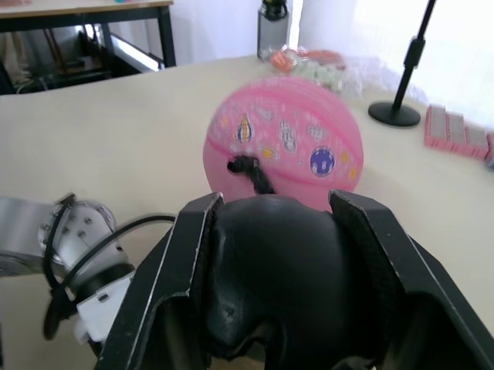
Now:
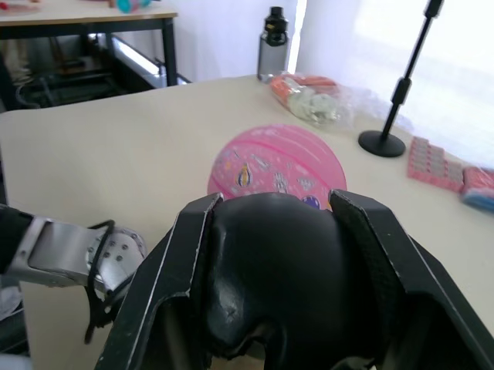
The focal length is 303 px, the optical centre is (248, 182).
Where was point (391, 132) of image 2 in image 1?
[404, 103]
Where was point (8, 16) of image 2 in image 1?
out of view
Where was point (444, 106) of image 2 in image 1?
[460, 72]
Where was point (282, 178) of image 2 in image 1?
[288, 130]
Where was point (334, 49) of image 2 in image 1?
[338, 23]
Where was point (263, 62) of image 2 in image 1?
[263, 38]
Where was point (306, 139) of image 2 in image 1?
[313, 89]
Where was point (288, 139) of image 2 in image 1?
[293, 89]
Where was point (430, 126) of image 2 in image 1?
[445, 95]
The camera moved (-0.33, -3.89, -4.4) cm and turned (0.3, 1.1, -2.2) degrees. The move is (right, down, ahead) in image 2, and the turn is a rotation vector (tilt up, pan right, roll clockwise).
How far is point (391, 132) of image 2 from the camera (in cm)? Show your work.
Match in image 1: (404, 103)
Lens distortion: small
Without the rotation = (404, 103) rotated by (-0.3, -1.1, 2.2) degrees = (399, 111)
Disparity in y = 111 - 132 = -21 px
Pixels from centre = 111 - 182 = -71 px
Depth = (focal length * move down - pixels from centre * move ahead) / disparity = (303 * (-3.89) - (-71) * (-4.4)) / (-21) = (-1178.67 - 312.4) / (-21) = -1491.07 / (-21) = 71.0 cm
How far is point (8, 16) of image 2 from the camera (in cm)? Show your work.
Match in image 1: out of view, so can't triangulate
Estimated depth ≈ 111.0 cm
